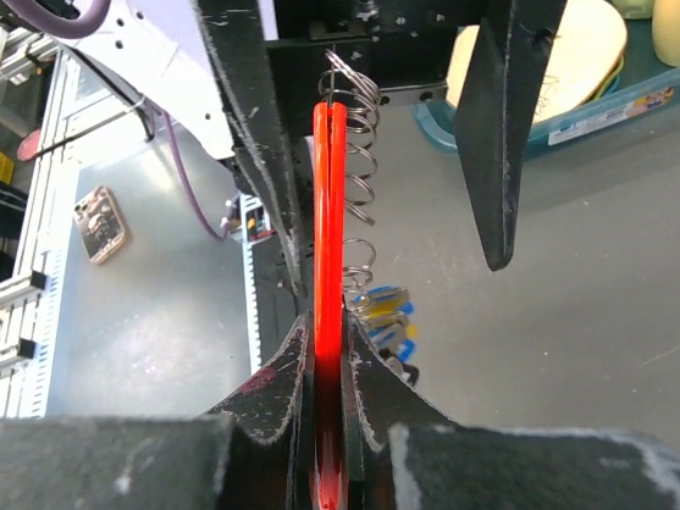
For this image, is the camera closer to point (221,255) or not, when compared with point (57,131)? Yes or no? Yes.
Looking at this photo, what's the depth of point (593,282)? Report lengths in cm. 47.0 cm.
Give the 3D distance separating point (83,107) and point (237,371). Report lengths in cm. 73.0 cm.
